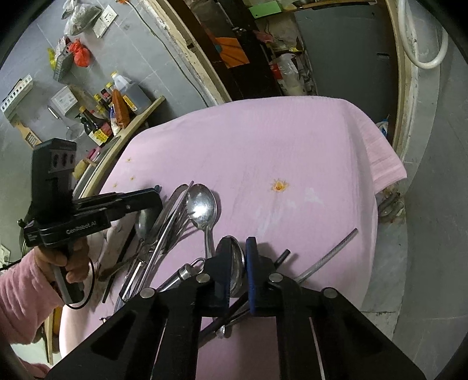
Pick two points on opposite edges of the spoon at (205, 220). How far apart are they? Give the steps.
Real size: about 2.2 cm
Endpoints: (192, 223), (216, 218)
Size in pixels = sqrt((216 - 192)^2 + (223 - 218)^2) = 25 px
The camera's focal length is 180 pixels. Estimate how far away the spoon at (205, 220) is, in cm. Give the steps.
Depth = focal length * real size / size in pixels = 180 * 2.2 / 25 = 15.8 cm
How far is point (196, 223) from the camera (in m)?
0.153
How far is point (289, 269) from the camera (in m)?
0.105
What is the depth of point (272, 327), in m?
0.087
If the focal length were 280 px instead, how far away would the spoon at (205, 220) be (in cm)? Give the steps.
Depth = focal length * real size / size in pixels = 280 * 2.2 / 25 = 24.6 cm
